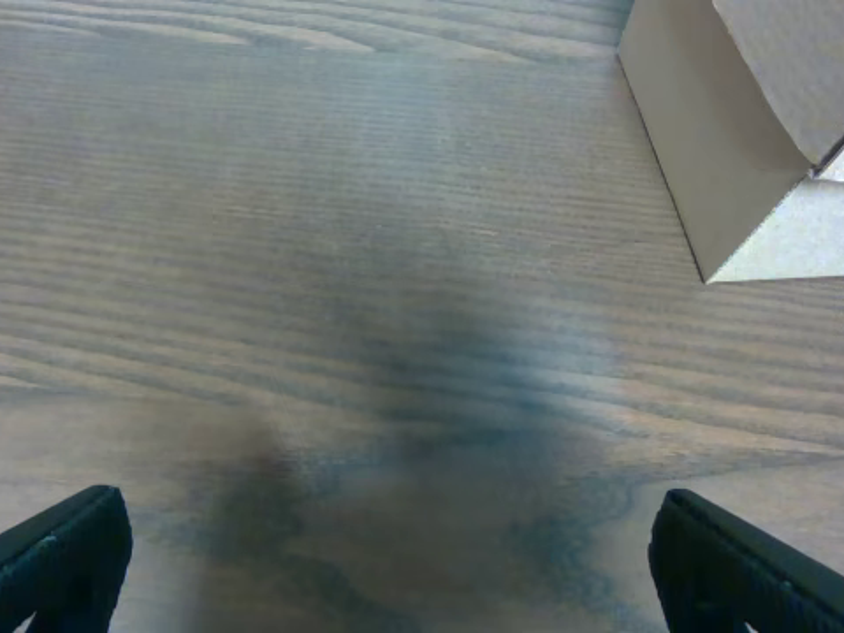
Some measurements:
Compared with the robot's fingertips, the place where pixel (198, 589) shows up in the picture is lower.
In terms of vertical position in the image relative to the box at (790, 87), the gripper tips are further down.
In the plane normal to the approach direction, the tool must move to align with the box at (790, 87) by 113 millimetres to the right and 60 millimetres up.
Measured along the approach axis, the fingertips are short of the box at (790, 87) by 100 millimetres.
